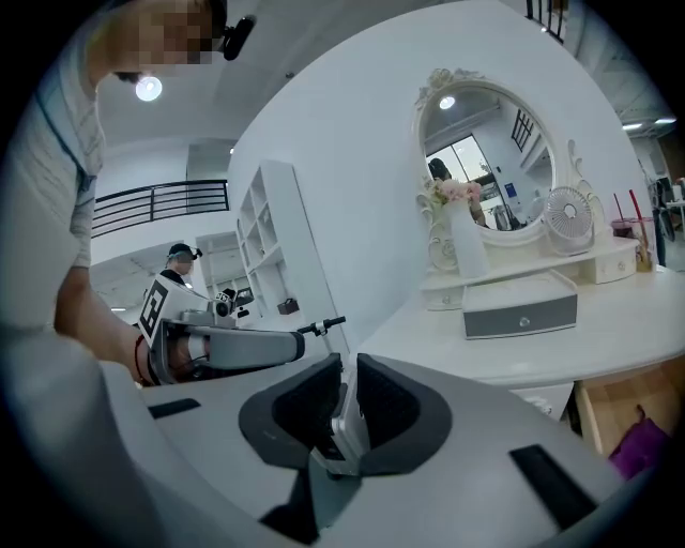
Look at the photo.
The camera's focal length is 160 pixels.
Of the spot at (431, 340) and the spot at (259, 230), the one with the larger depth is the spot at (259, 230).
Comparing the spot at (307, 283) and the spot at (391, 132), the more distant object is the spot at (307, 283).
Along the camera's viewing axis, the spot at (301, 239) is 1034 mm out.
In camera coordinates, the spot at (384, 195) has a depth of 688 mm.
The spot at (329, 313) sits 1084 mm from the camera.
